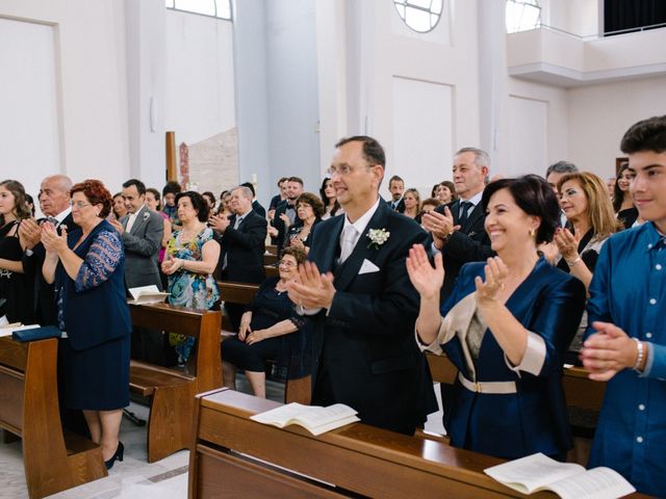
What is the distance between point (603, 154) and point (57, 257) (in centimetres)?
1605

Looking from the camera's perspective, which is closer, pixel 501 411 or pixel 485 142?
pixel 501 411

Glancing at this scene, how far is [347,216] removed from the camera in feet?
8.74

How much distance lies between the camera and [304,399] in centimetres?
477

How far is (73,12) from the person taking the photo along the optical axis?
9688 mm

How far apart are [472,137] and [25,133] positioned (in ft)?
29.9

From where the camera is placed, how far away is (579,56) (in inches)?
659

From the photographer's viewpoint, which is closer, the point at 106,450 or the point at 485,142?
the point at 106,450

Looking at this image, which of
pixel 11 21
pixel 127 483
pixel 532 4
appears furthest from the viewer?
pixel 532 4

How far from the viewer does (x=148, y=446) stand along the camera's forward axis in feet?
13.3

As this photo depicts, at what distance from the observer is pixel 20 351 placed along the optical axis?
376cm

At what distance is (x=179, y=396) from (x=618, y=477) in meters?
3.07

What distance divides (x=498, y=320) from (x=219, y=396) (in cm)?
116

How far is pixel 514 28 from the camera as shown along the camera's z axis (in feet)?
55.2

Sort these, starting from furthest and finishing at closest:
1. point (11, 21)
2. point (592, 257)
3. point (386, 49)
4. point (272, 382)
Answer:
1. point (386, 49)
2. point (11, 21)
3. point (272, 382)
4. point (592, 257)

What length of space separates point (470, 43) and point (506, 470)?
1443 centimetres

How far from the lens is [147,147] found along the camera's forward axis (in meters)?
10.2

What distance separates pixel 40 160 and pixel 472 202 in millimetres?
7330

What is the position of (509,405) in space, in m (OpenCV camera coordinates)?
(0.51, 0.45, 2.03)

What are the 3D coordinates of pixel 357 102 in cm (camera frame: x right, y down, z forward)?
(43, -259, 1245)

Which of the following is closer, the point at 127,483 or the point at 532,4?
the point at 127,483

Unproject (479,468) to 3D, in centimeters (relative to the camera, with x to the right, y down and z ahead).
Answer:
(38, 56, 181)

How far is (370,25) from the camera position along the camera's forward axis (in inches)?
493
